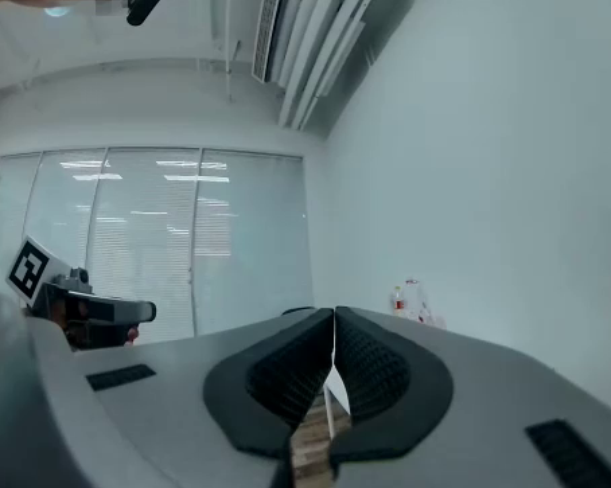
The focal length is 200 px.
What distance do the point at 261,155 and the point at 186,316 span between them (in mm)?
1744

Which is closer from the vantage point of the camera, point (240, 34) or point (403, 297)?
point (403, 297)

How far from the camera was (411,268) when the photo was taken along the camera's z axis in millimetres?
1031

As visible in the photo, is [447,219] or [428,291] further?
[428,291]

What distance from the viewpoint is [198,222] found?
185.6cm

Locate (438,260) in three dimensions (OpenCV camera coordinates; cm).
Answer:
(62.4, 9.6, 85.0)

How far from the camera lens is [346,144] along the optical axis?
5.570 feet

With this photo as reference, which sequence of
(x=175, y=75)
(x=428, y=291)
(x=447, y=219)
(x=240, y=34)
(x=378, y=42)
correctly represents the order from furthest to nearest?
1. (x=175, y=75)
2. (x=240, y=34)
3. (x=378, y=42)
4. (x=428, y=291)
5. (x=447, y=219)

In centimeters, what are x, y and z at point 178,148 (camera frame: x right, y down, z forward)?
(-136.8, -93.8, 185.4)

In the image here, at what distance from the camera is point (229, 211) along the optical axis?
1935 millimetres

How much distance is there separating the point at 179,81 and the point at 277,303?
287.4cm

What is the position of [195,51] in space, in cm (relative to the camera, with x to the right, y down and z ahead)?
(-134.9, -205.9, 157.6)

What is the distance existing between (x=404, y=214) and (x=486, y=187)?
50.0 centimetres

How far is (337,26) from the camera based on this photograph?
0.940 metres

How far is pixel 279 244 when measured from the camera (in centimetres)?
200.5

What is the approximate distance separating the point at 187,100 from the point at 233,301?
230.6 cm

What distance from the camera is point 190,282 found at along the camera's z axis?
1.779 m

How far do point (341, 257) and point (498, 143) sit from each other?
155.3cm

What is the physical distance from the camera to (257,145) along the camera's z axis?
2.071 meters

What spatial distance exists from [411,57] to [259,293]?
219.3 cm

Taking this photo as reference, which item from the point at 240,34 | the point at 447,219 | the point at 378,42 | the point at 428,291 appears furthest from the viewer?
the point at 240,34

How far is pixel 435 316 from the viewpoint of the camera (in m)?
0.874

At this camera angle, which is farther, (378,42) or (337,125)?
(337,125)
